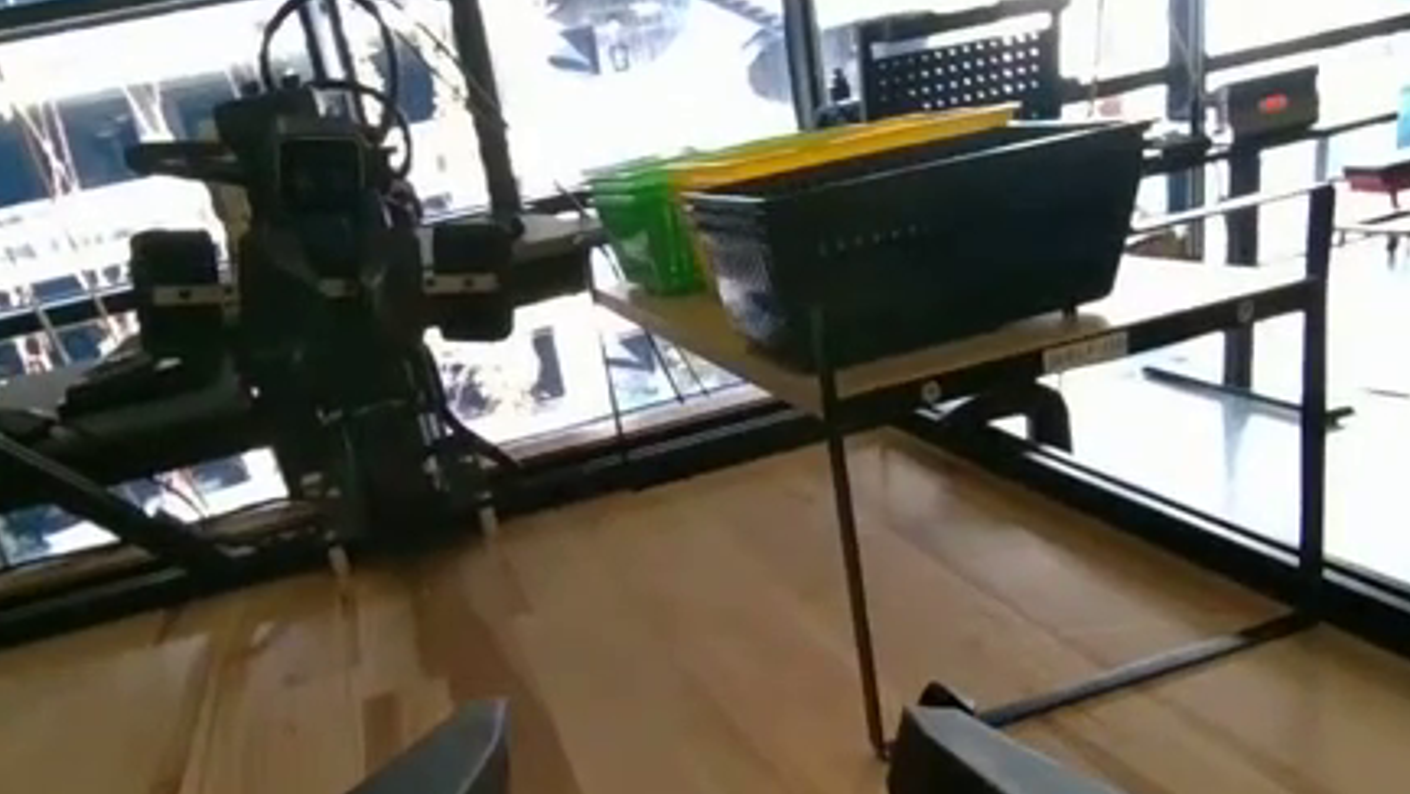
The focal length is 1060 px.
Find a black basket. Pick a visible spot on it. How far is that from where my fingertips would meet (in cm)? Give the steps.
Where the fingertips would meet: pixel (713, 735), depth ~ 10.9 cm
Black basket: pixel (884, 252), depth ~ 36.6 cm
Forward = object depth - fingertip depth = 36.6 - 10.9 = 25.7 cm
Right of the fingertips ~ 8.4 cm
Down from the fingertips ~ -12.4 cm
Straight-line distance = sqrt(forward**2 + right**2 + down**2) = sqrt(25.7**2 + 8.4**2 + (-12.4)**2) = 29.7 cm
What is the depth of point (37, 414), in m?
1.083
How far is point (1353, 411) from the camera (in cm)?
309.9
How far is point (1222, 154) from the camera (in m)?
2.780
